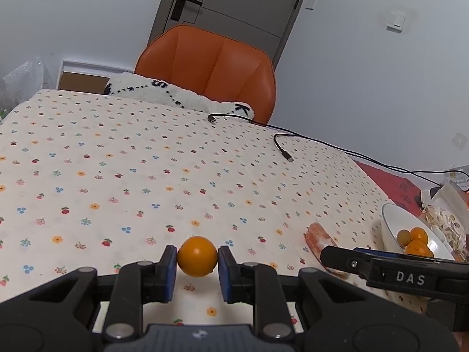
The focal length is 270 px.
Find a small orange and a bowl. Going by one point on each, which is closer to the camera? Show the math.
Small orange: pixel (196, 254), depth ~ 14.6 cm
Bowl: pixel (396, 218), depth ~ 34.8 cm
Compare the depths: 14.6 < 34.8
Closer: small orange
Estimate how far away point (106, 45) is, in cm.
135.7
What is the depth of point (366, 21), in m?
0.970
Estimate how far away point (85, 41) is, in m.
1.300
